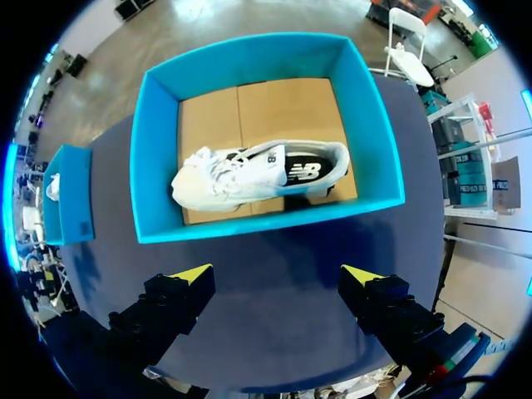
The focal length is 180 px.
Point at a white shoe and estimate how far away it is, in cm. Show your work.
Position in the image: (220, 180)
Endpoints: (258, 145), (263, 199)
Span in the image = sqrt((263 - 258)**2 + (199 - 145)**2) = 54 px
True span ~ 7.2 cm
Depth = focal length * true span / span in the image = 180 * 7.2 / 54 = 24.0 cm
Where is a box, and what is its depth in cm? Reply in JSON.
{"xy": [268, 57], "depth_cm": 24.0}
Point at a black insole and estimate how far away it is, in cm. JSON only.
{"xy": [303, 169], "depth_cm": 28.1}
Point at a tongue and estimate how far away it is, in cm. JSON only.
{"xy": [267, 165], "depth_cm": 21.2}
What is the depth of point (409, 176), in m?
0.331
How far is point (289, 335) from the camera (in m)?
0.334
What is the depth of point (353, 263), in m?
0.332
